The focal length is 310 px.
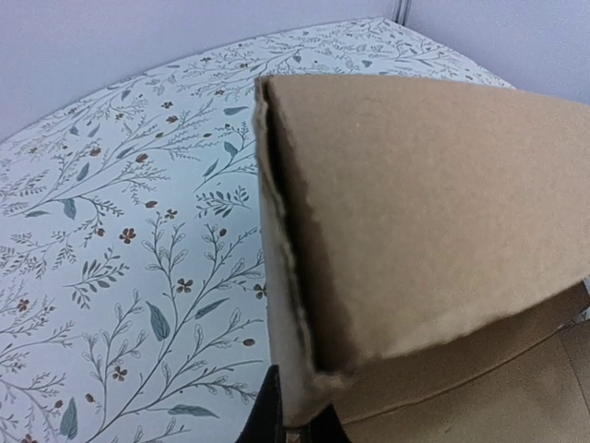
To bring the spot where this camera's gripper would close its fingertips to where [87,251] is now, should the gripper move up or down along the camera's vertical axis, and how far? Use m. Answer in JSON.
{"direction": "up", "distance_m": 0.021}

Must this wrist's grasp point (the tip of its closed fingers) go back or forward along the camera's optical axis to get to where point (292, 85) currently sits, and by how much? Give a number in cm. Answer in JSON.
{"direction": "back", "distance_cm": 3.0}

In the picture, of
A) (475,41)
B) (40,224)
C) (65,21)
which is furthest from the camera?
(475,41)

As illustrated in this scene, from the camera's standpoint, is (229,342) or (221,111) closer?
(229,342)

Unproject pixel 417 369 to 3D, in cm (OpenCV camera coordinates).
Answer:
(8.3, 10.1, 18.0)

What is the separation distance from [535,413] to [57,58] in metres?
0.70

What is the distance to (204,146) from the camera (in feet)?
1.10

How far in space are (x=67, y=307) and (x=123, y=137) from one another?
0.22 m

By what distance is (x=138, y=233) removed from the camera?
26.4 centimetres

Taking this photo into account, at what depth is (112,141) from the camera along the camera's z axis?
1.124ft

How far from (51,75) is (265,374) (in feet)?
1.68

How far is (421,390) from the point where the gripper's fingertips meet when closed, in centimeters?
13.5

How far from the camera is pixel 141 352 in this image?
7.88 inches

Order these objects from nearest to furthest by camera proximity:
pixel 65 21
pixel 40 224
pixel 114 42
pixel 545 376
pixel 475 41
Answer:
1. pixel 545 376
2. pixel 40 224
3. pixel 65 21
4. pixel 114 42
5. pixel 475 41

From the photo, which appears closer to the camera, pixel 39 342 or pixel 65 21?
pixel 39 342

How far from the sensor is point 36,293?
0.714 ft

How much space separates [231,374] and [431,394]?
0.14 metres

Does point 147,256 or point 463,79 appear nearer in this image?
point 147,256

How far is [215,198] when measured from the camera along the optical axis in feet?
0.95

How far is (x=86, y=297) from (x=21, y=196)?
0.20 meters

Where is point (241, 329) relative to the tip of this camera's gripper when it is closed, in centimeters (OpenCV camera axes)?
(-3.7, 2.9, 12.4)

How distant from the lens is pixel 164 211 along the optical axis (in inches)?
11.01

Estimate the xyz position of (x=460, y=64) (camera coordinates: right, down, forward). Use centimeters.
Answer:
(34.5, -31.3, 52.9)

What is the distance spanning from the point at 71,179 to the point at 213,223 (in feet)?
0.64

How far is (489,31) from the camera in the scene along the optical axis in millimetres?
526

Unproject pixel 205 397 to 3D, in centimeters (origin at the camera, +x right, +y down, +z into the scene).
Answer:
(-5.9, 12.3, 18.5)

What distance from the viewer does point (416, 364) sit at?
0.18 meters
